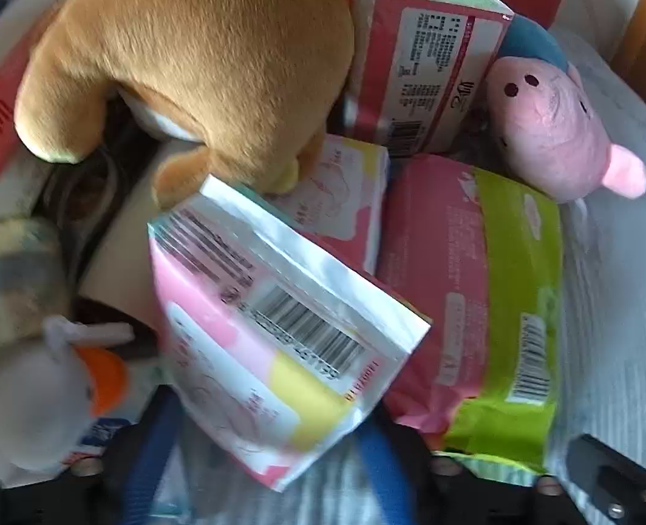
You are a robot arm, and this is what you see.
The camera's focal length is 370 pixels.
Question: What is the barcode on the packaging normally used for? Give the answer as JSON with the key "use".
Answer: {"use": "scanning to identify a product"}

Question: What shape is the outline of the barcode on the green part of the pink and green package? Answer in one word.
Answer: Rectangular

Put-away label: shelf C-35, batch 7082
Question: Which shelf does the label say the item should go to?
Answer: The label says it should go to shelf C-35.

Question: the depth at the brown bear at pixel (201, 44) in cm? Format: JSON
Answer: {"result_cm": 8.1}

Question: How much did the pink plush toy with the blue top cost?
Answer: The photo doesn't show what the pink plush toy cost.

